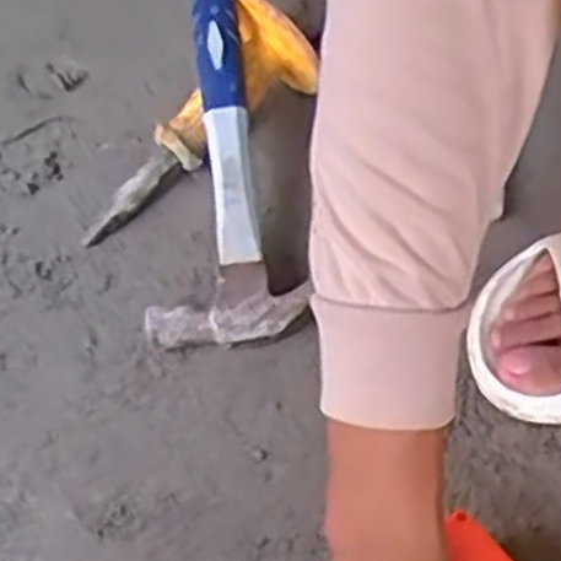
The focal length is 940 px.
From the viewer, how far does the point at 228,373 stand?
584 millimetres

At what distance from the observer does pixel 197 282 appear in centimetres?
63.2

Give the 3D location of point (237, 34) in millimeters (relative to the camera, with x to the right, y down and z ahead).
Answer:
(-27, -163, 647)

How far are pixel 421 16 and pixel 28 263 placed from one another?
15.46 inches

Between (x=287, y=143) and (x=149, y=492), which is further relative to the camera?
(x=287, y=143)

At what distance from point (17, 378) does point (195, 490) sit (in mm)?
141

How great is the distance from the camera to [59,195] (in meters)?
0.68

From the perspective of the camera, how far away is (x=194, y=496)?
546 mm

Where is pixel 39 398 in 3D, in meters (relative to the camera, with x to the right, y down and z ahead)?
(-0.148, 0.074, 0.593)

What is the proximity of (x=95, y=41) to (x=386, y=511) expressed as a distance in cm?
52.4

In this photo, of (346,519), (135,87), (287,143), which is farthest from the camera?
(135,87)

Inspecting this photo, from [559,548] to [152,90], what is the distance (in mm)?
453

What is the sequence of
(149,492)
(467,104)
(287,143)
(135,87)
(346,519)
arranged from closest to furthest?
(467,104) → (346,519) → (149,492) → (287,143) → (135,87)

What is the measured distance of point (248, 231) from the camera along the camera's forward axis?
1.946 feet

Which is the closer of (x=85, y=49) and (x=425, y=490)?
(x=425, y=490)

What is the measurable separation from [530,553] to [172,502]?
8.16 inches

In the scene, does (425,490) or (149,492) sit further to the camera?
(149,492)

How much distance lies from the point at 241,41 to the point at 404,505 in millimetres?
361

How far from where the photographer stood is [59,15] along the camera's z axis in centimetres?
78.8

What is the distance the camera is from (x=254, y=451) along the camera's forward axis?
0.55 metres

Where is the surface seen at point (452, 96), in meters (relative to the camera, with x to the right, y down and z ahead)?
(0.064, -0.068, 0.349)

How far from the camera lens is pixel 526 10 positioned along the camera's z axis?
0.34 metres

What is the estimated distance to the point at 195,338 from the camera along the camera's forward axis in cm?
58.7
